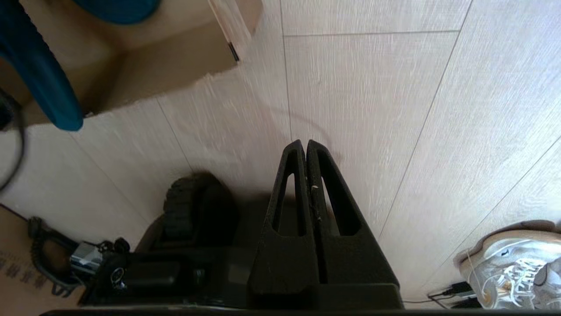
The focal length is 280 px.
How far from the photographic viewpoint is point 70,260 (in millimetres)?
870

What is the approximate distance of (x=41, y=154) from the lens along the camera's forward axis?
1.869 feet

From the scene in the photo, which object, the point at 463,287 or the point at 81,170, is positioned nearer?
the point at 81,170

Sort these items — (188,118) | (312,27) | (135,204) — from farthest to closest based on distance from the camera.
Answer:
1. (135,204)
2. (188,118)
3. (312,27)

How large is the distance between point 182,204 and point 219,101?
0.181m

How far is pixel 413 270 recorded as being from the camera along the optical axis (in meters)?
0.803

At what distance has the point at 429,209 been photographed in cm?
57.1

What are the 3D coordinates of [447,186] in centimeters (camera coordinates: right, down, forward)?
(30.1, 5.0, 51.3)

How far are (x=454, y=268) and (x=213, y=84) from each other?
791 mm

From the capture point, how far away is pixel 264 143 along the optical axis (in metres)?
0.479

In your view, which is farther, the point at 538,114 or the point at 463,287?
the point at 463,287

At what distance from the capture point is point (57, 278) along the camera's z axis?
85.0 cm

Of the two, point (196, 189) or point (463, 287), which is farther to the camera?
point (463, 287)

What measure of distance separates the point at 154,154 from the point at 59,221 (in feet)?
1.686

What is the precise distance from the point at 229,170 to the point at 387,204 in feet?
1.057

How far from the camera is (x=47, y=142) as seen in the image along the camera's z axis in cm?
53.9

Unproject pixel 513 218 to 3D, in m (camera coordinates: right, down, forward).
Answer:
(0.466, 0.120, 0.564)

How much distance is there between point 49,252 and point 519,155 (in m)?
1.171

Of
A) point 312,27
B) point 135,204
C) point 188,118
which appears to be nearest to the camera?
point 312,27

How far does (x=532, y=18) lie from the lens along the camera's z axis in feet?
0.966

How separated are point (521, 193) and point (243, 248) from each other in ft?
1.644

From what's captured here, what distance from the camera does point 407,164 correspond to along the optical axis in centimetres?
48.0

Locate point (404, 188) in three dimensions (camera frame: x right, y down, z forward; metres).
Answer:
(0.230, 0.055, 0.528)
